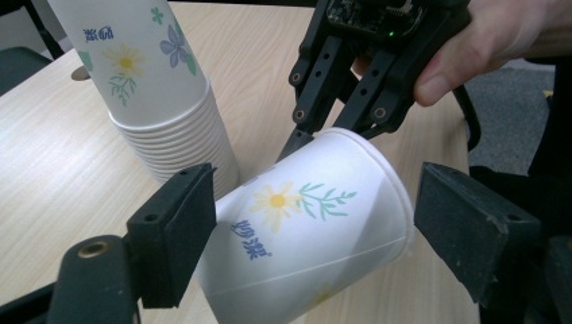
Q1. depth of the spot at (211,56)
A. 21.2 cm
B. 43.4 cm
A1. B. 43.4 cm

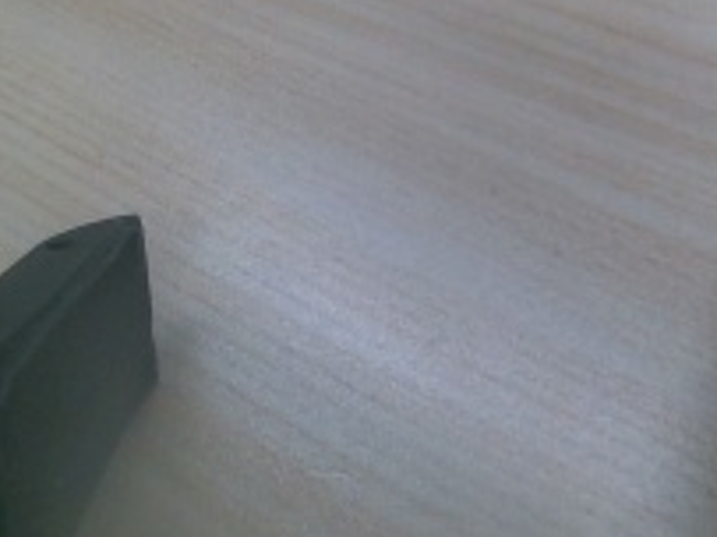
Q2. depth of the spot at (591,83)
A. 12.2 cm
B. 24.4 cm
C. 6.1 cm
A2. A. 12.2 cm

